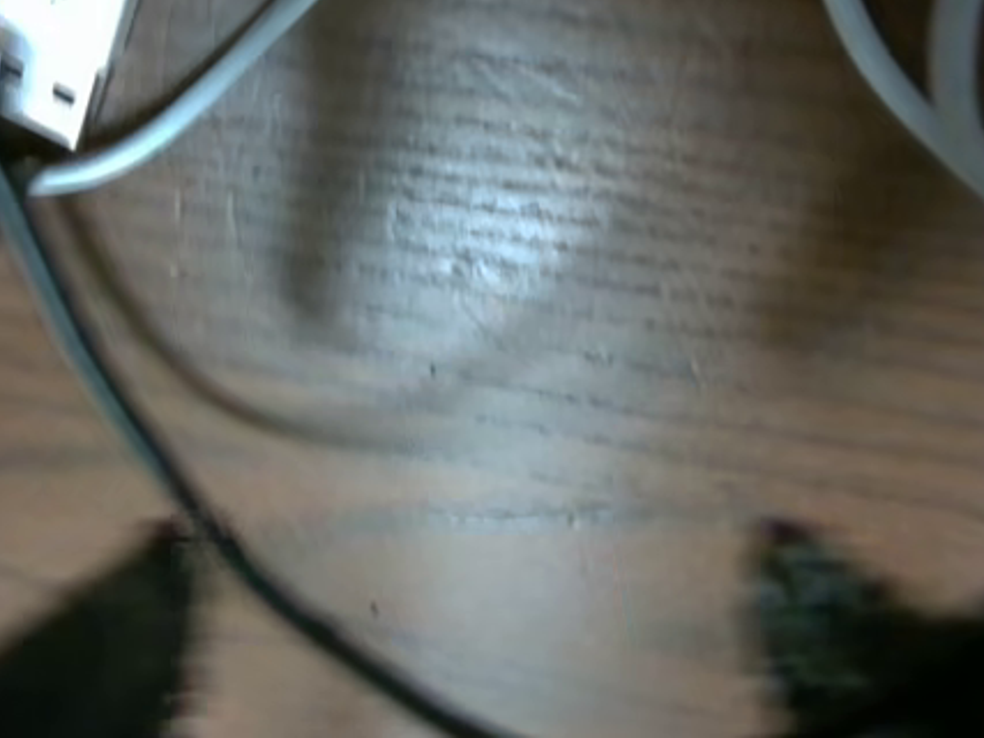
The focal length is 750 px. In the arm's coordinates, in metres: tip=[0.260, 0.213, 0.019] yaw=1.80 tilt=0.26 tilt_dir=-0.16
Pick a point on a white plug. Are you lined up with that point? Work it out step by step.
White plug: at (63, 12)
Where the gripper would land: (480, 405)
Error right in the image: about -0.048 m
Error up in the image: about 0.061 m
Image right, in the arm's axes = (cos(yaw), sin(yaw)) = (cos(1.80), sin(1.80)) = (-0.227, 0.974)
Image up, in the arm's axes = (-sin(yaw), cos(yaw)) = (-0.974, -0.227)
Move = error right * image right + error up * image up = -0.048 * (-0.227, 0.974) + 0.061 * (-0.974, -0.227) = (-0.049, -0.061) m
New position = tip + move = (0.260, 0.213) + (-0.049, -0.061) = (0.211, 0.152) m
Length of the move = sqrt((-0.049)^2 + (-0.061)^2) = 0.078 m
Lined up (within 0.02 m)? 0.078 >= 0.02, so no
